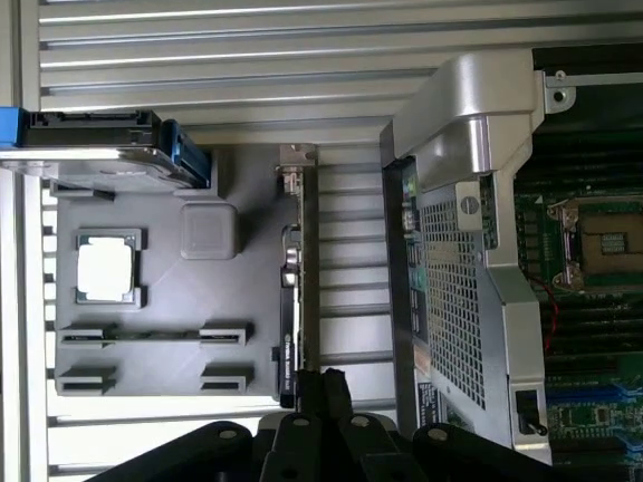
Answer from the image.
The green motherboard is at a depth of 35 centimetres.
